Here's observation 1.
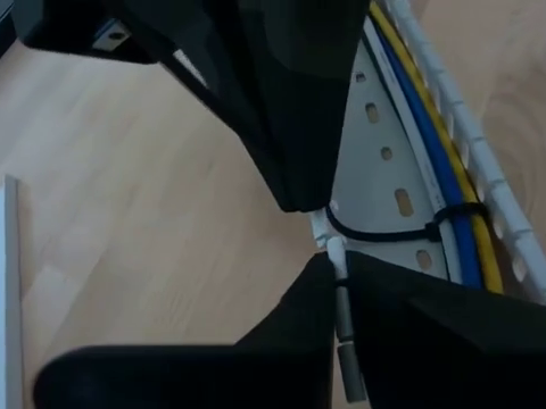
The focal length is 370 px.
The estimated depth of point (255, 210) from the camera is 6.8 inches.
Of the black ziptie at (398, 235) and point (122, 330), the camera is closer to the black ziptie at (398, 235).
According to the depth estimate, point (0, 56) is 17.8 inches from the camera.
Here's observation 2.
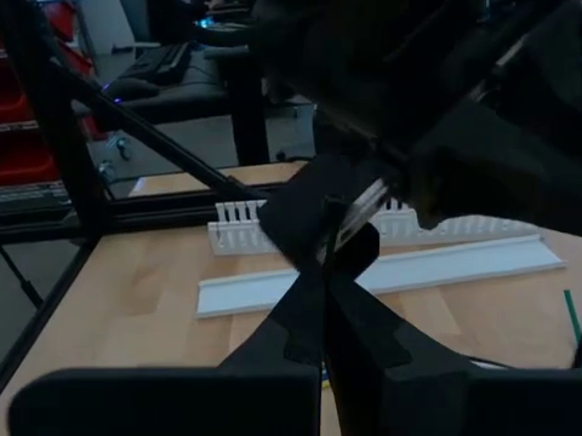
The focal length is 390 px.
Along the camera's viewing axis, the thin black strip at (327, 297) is 3.5 inches out.
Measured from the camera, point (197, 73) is 40.2 inches away.
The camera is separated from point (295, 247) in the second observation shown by 5.4 inches.
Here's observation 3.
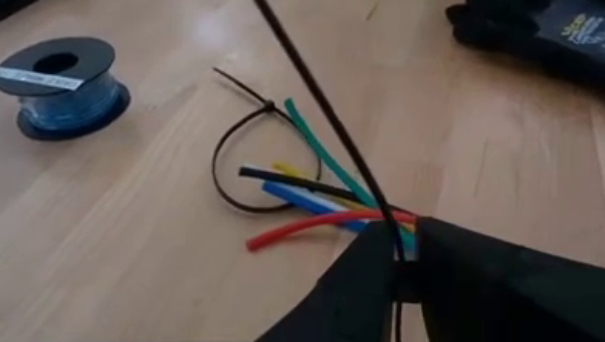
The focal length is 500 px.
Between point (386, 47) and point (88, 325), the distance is 10.7 inches.
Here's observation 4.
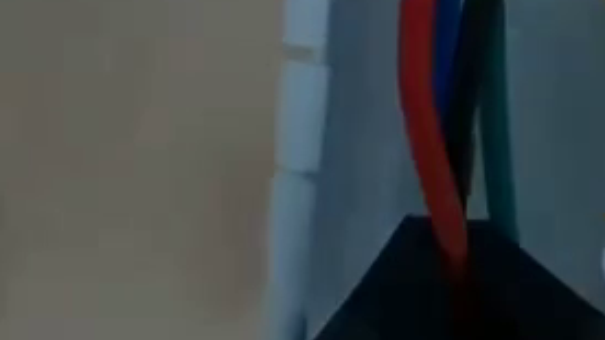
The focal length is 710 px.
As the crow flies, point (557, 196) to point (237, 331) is 2.6 inches.
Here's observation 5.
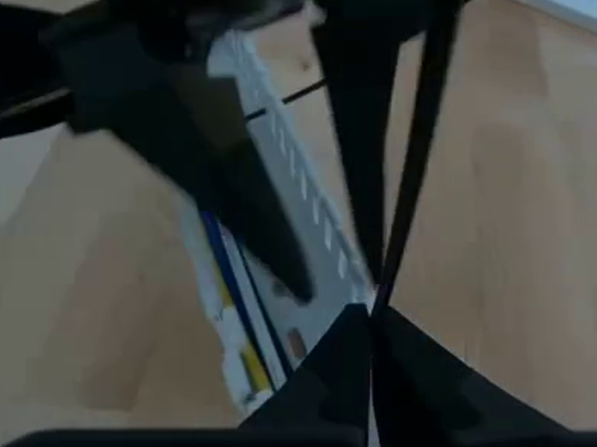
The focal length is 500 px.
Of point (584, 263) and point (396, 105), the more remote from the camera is point (396, 105).
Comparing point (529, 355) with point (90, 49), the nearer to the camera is point (90, 49).
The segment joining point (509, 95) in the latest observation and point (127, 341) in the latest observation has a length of 9.5 inches.
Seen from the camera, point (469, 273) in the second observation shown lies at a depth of 16.6 inches.
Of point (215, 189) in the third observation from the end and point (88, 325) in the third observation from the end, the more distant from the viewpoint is point (215, 189) in the third observation from the end.
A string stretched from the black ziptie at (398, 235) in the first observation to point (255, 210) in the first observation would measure 2.9 inches.
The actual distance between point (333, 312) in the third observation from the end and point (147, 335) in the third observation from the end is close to 6.6 inches.
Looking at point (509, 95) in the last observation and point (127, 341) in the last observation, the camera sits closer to point (127, 341) in the last observation.
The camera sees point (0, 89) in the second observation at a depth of 81.9 inches.
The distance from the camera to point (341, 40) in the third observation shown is 15.3 inches.
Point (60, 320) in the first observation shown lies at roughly 7.9 inches from the camera.
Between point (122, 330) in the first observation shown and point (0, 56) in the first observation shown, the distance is 16.9 inches.
